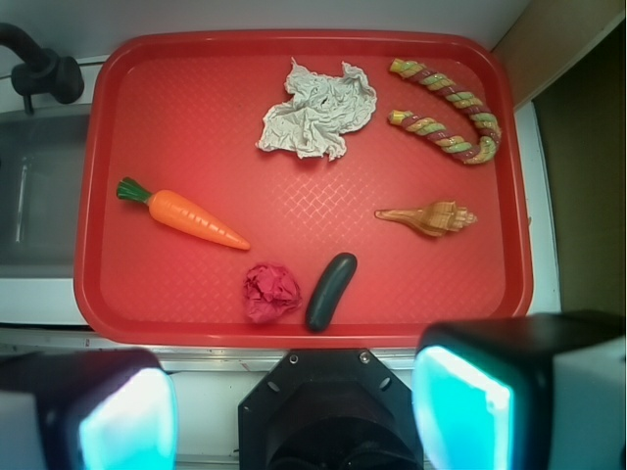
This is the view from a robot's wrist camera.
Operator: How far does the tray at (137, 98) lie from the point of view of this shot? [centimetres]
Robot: Roughly 30.8 centimetres from the viewpoint.
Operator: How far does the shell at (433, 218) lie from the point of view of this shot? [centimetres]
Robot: Roughly 27.3 centimetres from the viewpoint.
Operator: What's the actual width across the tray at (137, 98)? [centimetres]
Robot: The tray at (137, 98): about 40.3 centimetres.
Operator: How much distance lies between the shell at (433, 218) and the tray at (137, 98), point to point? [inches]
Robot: Approximately 11.8 inches.
